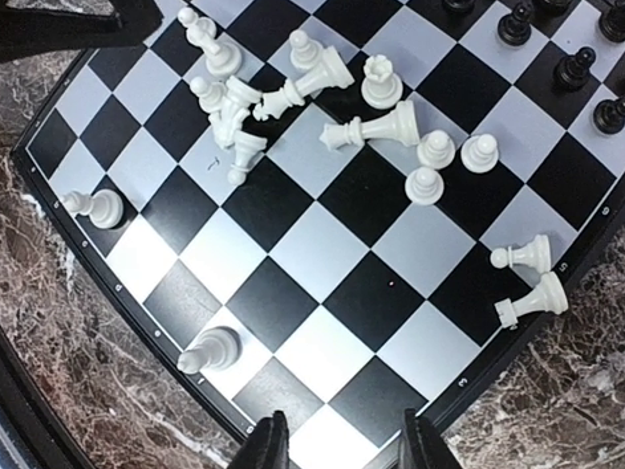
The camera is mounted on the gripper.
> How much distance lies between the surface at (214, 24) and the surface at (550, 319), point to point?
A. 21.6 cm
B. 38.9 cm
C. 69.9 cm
A. 21.6 cm
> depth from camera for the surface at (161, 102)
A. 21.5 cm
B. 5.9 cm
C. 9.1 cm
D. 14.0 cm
A. 21.5 cm
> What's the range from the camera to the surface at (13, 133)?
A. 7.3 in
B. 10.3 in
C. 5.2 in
B. 10.3 in
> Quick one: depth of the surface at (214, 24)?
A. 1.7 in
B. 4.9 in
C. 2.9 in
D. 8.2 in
D. 8.2 in
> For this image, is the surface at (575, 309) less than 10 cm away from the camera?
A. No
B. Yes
A. No
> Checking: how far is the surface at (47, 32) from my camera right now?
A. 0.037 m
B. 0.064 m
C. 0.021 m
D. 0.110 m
D. 0.110 m
